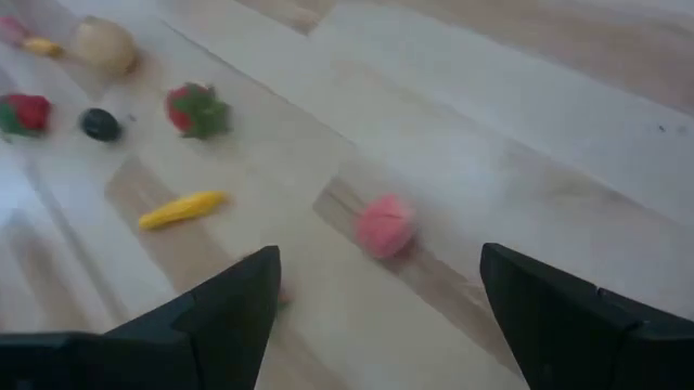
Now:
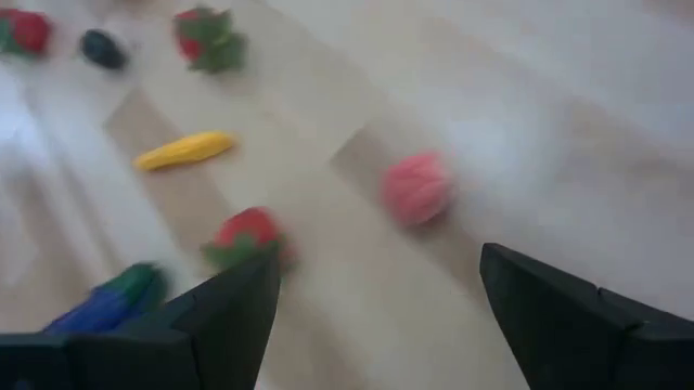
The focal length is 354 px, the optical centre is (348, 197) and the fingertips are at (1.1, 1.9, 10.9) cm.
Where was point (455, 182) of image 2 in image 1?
[417, 217]
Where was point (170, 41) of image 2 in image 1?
[163, 114]
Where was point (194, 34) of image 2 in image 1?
[184, 106]
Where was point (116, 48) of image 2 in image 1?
[113, 123]
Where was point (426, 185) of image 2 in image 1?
[394, 222]
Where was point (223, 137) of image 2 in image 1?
[217, 194]
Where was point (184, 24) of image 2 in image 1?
[175, 99]
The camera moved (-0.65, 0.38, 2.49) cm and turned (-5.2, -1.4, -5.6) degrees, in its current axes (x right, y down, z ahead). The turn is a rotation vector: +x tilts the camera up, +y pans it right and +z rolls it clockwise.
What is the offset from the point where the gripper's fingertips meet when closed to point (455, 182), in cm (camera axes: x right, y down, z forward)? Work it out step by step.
In image 1: (417, 217)
Lens distortion: small
Corrected for the turn = (417, 217) rotated by (5.2, 1.4, 5.6) degrees = (425, 192)
Shift in x = 425 - 455 = -30 px
Pixels from centre = 425 - 348 = 77 px
Depth = (focal length * move right - pixels from centre * move ahead) / shift = (354 * (-0.65) - 77 * 2.49) / (-30) = (-230.1 - 191.73) / (-30) = -421.83 / (-30) = 14.1 cm
Right of the camera = (x - centre x) * depth / focal length = (455 - 348) * 14.1 / 354 = 4.3 cm
Down from the camera = (y - centre y) * depth / focal length = (182 - 197) * 14.1 / 354 = -0.6 cm
From the fingertips = (right, down, depth) - fingertips = (4.3, -0.6, 14.1) - (1.1, 1.9, 10.9) = (3.2, -2.5, 3.2) cm
Would the fingertips close on that exact spot? no
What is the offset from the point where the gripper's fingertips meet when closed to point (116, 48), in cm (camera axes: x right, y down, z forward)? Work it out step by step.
In image 1: (113, 123)
Lens distortion: small
Corrected for the turn = (113, 123) rotated by (5.2, 1.4, 5.6) degrees = (129, 68)
Shift in y = 68 - 48 = 20 px
Pixels from centre = 68 - 197 = -129 px
Depth = (focal length * move down - pixels from centre * move ahead) / shift = (354 * 0.38 - (-129) * 2.49) / 20 = (134.52 - (-321.21)) / 20 = 455.73 / 20 = 22.8 cm
Right of the camera: about -15.2 cm
Down from the camera: about -9.8 cm
From the fingertips = (right, down, depth) - fingertips = (-15.2, -9.8, 22.8) - (1.1, 1.9, 10.9) = (-16.3, -11.7, 11.9) cm
Would the fingertips close on that exact spot? no
